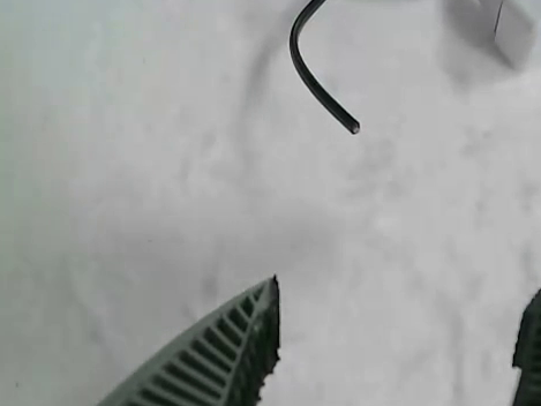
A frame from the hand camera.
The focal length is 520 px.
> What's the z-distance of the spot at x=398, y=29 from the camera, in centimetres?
20.3 centimetres
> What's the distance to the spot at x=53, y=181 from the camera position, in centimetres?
18.1 centimetres
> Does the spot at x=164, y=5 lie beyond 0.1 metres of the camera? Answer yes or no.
yes
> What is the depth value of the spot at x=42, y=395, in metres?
0.164 metres
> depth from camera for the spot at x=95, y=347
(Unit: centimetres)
16.8 centimetres
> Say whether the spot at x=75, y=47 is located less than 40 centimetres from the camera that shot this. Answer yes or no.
yes
